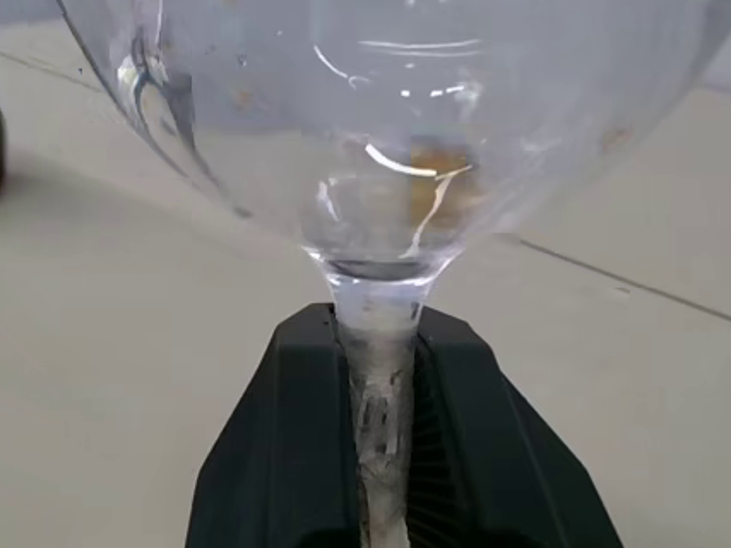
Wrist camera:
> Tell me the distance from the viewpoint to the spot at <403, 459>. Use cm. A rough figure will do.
~8 cm
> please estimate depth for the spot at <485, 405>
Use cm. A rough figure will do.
~7 cm
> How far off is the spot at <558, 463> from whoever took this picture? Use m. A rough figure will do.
~0.07 m
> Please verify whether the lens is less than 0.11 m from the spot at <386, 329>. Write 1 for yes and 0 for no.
1
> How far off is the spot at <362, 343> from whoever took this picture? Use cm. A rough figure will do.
~8 cm
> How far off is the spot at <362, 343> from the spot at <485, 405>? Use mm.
~17 mm
